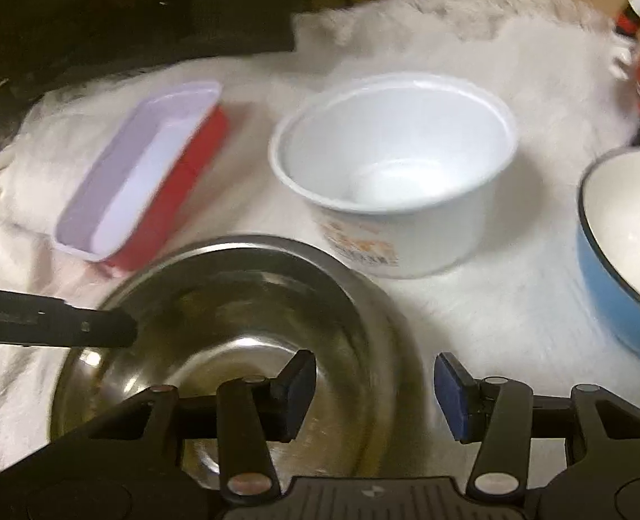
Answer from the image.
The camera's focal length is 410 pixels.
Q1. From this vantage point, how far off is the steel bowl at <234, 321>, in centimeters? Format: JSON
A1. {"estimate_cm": 20.5}

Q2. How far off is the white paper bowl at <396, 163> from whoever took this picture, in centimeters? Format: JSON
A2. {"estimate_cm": 32.8}

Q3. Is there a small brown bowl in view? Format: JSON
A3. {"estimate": false}

